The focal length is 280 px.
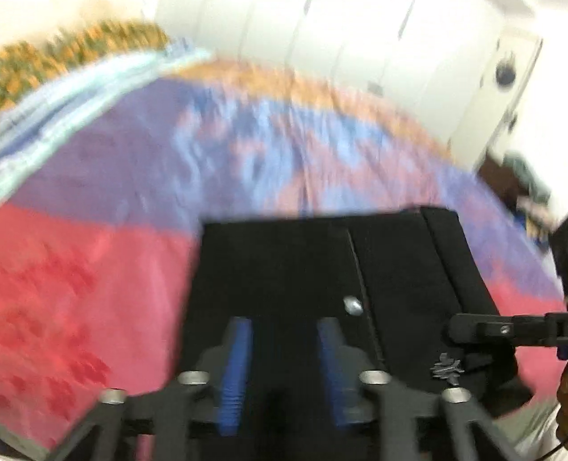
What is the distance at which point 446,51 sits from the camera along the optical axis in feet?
6.090

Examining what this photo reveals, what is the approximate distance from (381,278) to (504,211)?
88.9cm

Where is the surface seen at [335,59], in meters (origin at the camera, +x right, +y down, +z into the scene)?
(0.423, -1.422, 1.921)

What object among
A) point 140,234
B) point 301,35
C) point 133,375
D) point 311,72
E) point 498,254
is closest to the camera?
point 133,375

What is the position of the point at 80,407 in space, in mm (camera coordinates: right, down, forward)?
(-146, 122, 123)

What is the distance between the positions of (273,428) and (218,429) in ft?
0.349

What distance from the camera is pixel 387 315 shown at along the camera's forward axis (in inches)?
8.46

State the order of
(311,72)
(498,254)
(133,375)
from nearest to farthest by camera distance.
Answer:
(133,375), (498,254), (311,72)

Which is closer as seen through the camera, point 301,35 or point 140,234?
point 140,234

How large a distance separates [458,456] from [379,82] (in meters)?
2.534

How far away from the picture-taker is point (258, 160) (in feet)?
1.507

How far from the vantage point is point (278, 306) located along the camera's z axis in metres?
0.204

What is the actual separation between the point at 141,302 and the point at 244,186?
233mm

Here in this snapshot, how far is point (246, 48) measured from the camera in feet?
6.110

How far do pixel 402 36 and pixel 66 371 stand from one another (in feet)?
8.621

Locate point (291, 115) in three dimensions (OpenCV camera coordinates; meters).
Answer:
(0.022, -0.316, 0.705)

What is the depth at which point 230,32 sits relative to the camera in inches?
69.31

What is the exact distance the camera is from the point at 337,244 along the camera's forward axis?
0.872 feet

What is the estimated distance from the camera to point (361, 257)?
0.257m

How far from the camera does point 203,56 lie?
1183 millimetres

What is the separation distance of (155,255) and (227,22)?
2251mm

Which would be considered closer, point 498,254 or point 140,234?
point 140,234

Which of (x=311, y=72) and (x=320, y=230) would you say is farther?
(x=311, y=72)
